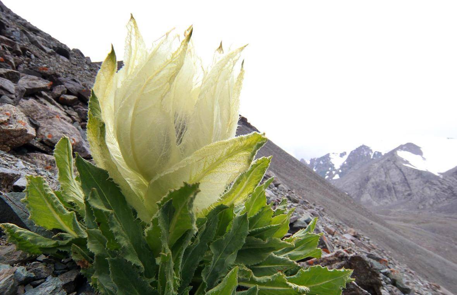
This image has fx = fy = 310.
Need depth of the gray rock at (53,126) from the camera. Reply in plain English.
The camera is 1.008 metres from the gray rock at (53,126).
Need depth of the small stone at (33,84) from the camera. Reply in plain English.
The camera is 1.321 metres from the small stone at (33,84).
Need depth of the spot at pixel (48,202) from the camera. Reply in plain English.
The camera is 0.445 metres from the spot at pixel (48,202).
